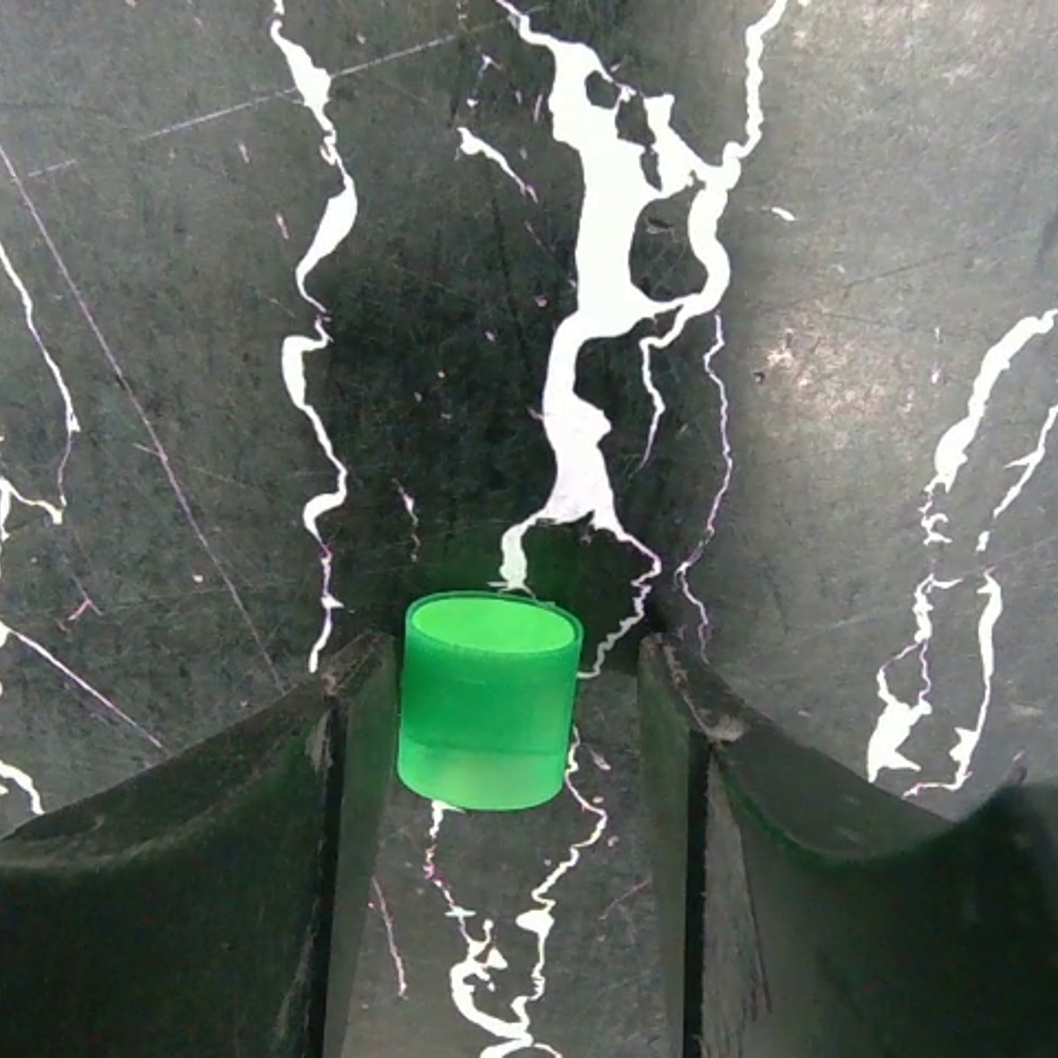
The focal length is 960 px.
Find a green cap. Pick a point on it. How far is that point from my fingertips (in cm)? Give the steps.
Where the fingertips would meet: at (513, 652), depth ≈ 14.9 cm
Green cap: at (494, 644), depth ≈ 13.8 cm
Ahead = object depth - fingertip depth = 13.8 - 14.9 = -1.1 cm
Right of the fingertips ≈ -0.2 cm
Down from the fingertips ≈ -0.2 cm
Straight-line distance = sqrt(ahead^2 + right^2 + down^2) = sqrt((-1.1)^2 + (-0.2)^2 + (-0.2)^2) = 1.1 cm
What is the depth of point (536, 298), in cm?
12.2
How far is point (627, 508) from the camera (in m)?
0.138
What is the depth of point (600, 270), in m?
0.120
